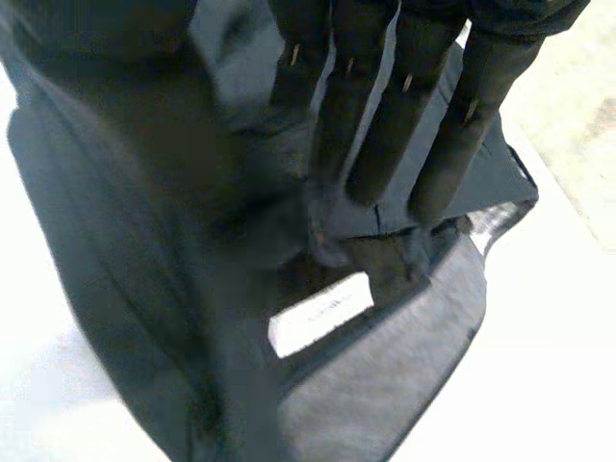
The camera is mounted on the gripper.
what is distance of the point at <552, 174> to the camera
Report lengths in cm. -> About 62.8 cm
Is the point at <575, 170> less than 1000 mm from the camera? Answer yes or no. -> Yes
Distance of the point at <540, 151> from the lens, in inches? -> About 25.3 in
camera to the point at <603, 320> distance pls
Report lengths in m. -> About 0.416 m
